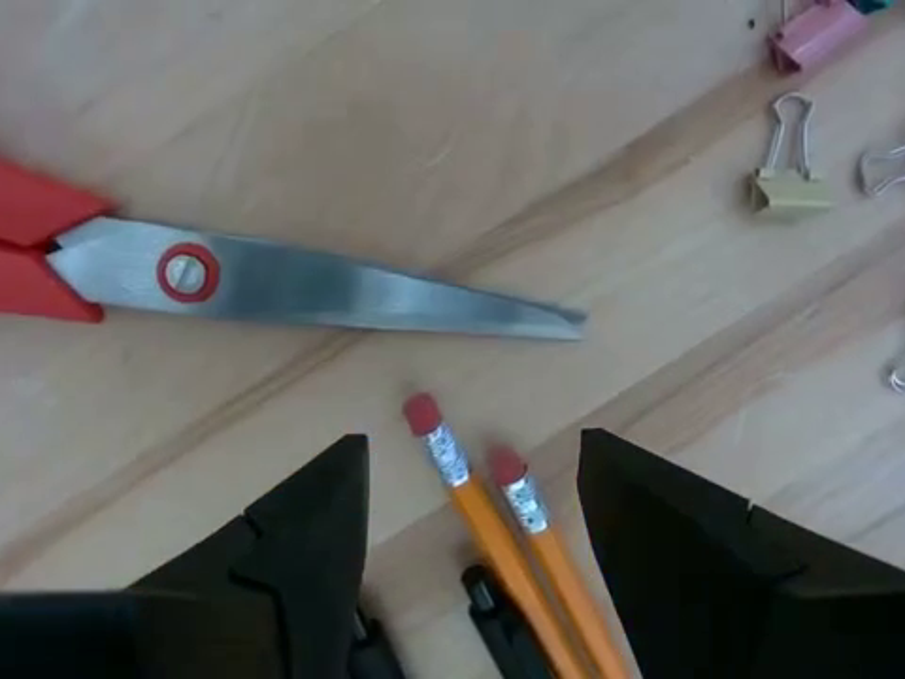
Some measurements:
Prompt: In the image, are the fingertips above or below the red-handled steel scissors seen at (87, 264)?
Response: below

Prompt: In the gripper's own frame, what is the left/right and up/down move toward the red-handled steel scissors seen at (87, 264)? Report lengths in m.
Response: left by 0.072, up by 0.030

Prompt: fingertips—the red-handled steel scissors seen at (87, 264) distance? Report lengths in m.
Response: 0.080

